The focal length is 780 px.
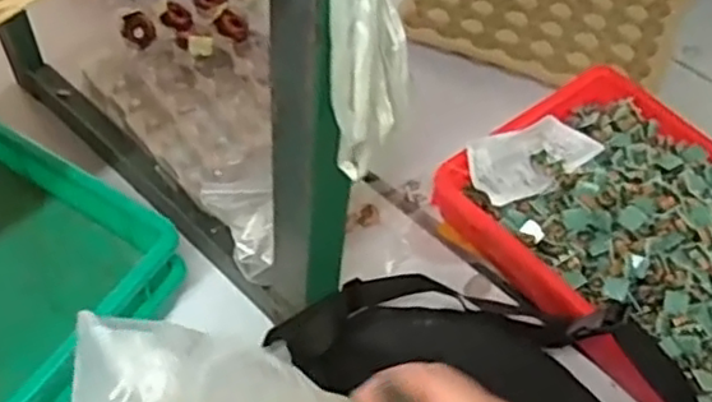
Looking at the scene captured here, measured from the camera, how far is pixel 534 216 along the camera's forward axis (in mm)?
727

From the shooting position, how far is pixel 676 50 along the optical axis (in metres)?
0.976

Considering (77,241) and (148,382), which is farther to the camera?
(77,241)

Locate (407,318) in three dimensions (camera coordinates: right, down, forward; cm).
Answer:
(4.1, 9.9, 64.9)

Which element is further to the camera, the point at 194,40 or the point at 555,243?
the point at 194,40

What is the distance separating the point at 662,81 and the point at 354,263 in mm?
470

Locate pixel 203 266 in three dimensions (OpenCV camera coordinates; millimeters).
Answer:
(-146, 62, 724)

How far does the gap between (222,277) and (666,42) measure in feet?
2.002

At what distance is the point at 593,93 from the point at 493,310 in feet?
1.069

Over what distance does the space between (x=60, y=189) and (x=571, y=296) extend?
45.6 centimetres

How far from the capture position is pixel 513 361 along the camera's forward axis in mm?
638

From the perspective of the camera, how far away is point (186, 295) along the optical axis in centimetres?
70.2

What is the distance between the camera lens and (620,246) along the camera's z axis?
2.288 ft

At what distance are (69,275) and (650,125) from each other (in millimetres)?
583

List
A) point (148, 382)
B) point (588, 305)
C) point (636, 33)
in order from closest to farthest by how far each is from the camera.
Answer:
1. point (148, 382)
2. point (588, 305)
3. point (636, 33)

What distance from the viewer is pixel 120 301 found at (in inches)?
23.33

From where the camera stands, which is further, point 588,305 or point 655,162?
point 655,162

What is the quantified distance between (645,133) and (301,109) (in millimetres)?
480

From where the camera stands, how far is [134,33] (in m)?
0.871

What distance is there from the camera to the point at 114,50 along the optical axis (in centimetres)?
88.5

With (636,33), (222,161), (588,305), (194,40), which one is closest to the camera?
(588,305)

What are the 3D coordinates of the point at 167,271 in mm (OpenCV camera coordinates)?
(-163, 61, 653)

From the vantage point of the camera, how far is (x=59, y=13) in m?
0.891
